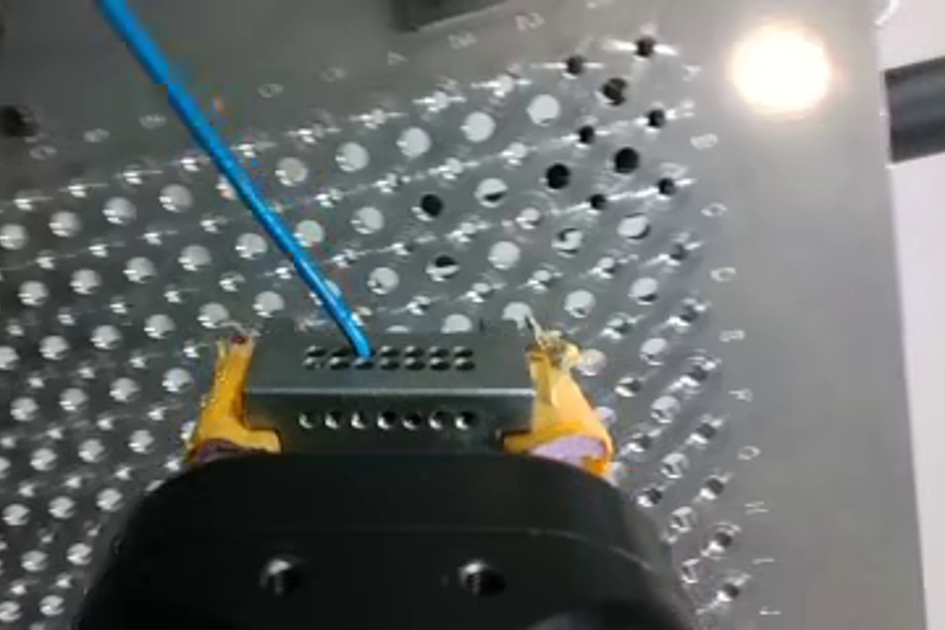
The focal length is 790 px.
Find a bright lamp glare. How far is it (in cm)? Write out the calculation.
Location: (780, 69)
Edges: (731, 68), (830, 68)
Apparent size = 830 - 731 = 99 px
True size ≈ 2.9 cm
Depth = focal length × true size / apparent size = 790 × 2.9 / 99 = 23.1 cm
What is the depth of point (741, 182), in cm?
25.4
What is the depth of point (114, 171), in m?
0.26
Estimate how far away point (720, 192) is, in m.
0.26
